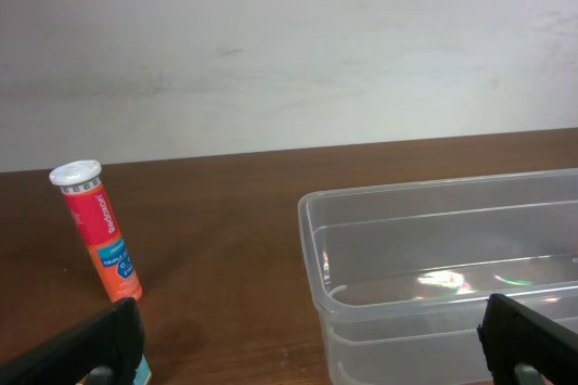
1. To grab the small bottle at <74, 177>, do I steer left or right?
left
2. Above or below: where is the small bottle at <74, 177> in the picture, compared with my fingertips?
above
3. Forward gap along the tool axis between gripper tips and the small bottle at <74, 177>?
6.4 inches
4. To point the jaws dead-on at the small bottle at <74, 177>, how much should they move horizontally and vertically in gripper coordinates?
7.0 inches left, then 1.2 inches down
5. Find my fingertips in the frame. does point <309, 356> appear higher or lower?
lower
